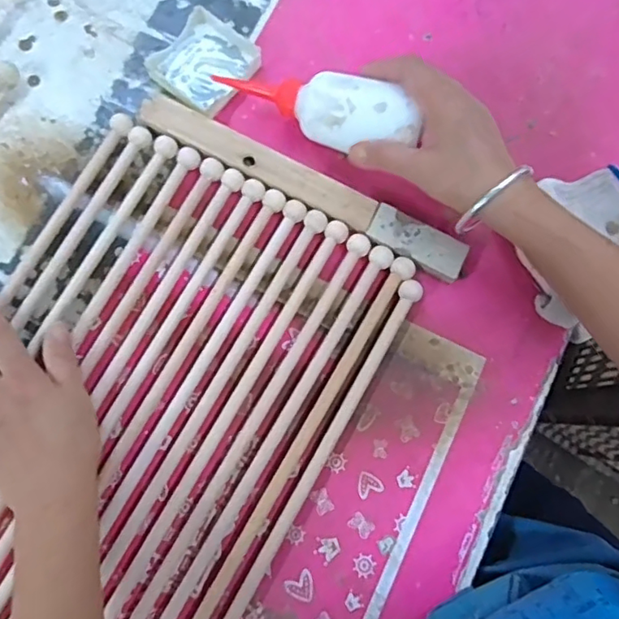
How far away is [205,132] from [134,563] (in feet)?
1.11

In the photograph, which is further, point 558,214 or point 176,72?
point 176,72

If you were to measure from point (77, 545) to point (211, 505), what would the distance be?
0.10 m

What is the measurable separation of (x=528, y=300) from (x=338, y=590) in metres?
0.27

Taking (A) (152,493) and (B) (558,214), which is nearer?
(B) (558,214)

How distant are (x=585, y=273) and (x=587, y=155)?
6.57 inches

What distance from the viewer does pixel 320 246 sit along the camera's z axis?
457mm

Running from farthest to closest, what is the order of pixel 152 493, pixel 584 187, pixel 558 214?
pixel 584 187 > pixel 152 493 > pixel 558 214

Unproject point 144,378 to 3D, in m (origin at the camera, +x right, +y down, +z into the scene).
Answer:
(-0.130, 0.055, 0.437)

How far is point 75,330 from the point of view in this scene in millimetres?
439

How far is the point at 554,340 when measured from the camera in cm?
45.2

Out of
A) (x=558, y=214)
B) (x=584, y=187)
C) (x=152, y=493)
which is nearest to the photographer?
(x=558, y=214)

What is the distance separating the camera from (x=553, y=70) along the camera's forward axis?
1.634 ft

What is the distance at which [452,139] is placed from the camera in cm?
38.6

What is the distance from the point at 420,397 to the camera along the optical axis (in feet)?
1.46

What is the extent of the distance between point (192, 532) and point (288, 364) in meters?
0.14

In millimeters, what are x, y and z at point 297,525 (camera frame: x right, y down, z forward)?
(-9, 164, 422)

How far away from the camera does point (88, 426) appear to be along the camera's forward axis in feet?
1.31

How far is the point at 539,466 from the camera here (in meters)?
1.07

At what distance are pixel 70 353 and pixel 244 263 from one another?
15.0 cm

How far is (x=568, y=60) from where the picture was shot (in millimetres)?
499

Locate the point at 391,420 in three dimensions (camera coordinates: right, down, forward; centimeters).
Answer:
(6.5, 8.8, 44.0)
